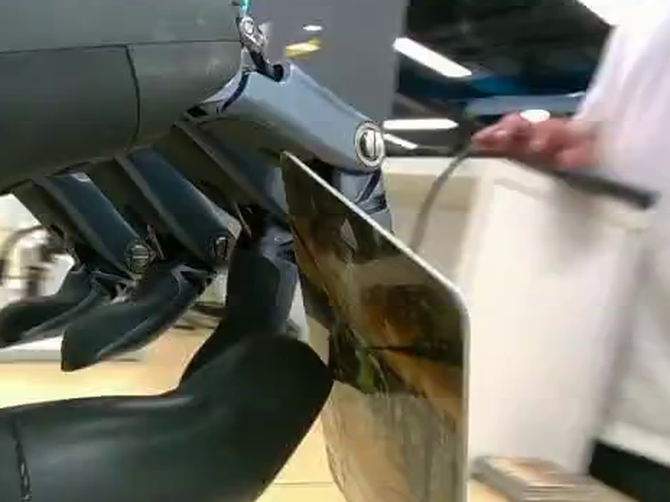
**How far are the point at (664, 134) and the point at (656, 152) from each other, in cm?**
~1.7 cm

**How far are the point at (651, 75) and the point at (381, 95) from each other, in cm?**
~27.6 cm

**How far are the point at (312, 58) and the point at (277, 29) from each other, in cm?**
~9.9 cm

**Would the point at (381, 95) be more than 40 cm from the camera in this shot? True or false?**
true

